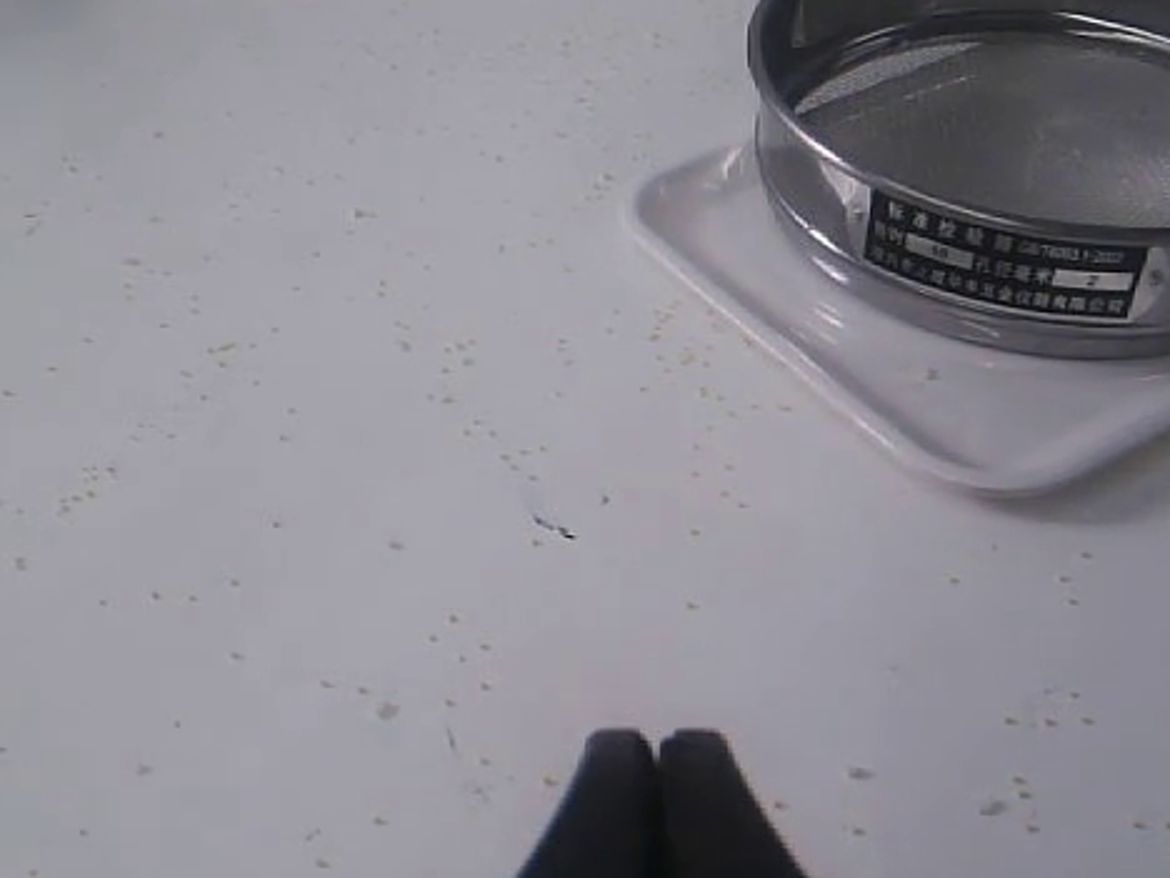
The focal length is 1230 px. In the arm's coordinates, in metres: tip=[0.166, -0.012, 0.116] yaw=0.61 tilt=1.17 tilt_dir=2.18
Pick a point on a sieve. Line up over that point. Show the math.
Sieve: at (1091, 136)
Going straight down, the gripper lands: below the image
Gap right in the image ≈ 0.156 m
Gap up in the image ≈ 0.330 m
Image right, in the arm's axes = (cos(yaw), sin(yaw)) = (cos(0.61), sin(0.61)) = (0.820, 0.573)
Image up, in the arm's axes = (-sin(yaw), cos(yaw)) = (-0.573, 0.820)
Move = gap right · image right + gap up · image up = 0.156 · (0.820, 0.573) + 0.330 · (-0.573, 0.820) = (-0.061, 0.360) m
Goal = tip + move = (0.166, -0.012) + (-0.061, 0.360) = (0.105, 0.348) m
Length of the move = √((-0.061)² + 0.360²) = 0.365 m
Lined up before moving (within 0.02 m)? 0.365 ≥ 0.02, so no
